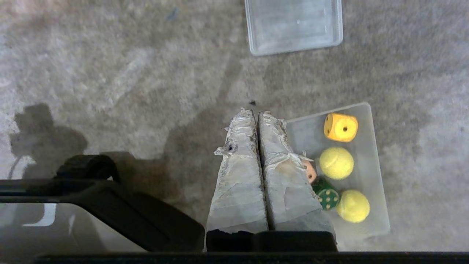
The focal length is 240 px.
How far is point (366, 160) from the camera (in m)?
0.458
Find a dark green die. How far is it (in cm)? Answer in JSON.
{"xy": [327, 196], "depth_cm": 47.9}
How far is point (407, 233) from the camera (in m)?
0.545
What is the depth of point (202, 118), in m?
0.518
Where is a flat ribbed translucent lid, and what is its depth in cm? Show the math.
Pixel: (294, 25)
Opposite edges: (247, 28), (342, 28)
Apparent size = 342 - 247 = 95 px
Physical size: about 19.1 cm
Depth = focal length * physical size / apparent size = 240 * 19.1 / 95 = 48.3 cm
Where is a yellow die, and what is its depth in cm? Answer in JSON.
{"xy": [341, 127], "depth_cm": 45.1}
